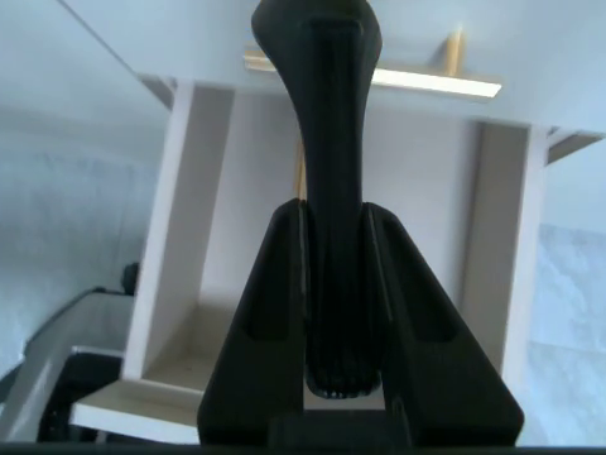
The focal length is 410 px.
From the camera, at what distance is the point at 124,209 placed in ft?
3.210

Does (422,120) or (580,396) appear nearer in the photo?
(422,120)

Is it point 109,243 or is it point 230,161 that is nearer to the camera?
point 230,161

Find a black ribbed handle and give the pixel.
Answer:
(328, 114)

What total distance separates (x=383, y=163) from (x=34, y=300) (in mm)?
937

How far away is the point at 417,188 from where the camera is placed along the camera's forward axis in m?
0.534

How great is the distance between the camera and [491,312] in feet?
1.390

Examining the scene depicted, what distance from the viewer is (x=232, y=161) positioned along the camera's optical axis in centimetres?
53.5

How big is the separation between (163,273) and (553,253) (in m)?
0.804

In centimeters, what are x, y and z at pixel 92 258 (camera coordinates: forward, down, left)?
(99.4, 7.5, 51.0)

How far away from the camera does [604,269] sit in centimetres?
85.0

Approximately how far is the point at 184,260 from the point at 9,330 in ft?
2.735

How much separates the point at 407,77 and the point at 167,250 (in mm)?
271

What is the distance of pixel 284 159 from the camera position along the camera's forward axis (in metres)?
0.539

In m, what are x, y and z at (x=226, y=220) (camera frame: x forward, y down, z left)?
(0.538, -0.009, 0.100)

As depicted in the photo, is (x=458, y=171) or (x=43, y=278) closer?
(x=458, y=171)

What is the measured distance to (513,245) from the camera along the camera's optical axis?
39.6cm

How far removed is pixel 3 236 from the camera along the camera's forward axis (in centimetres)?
101.6
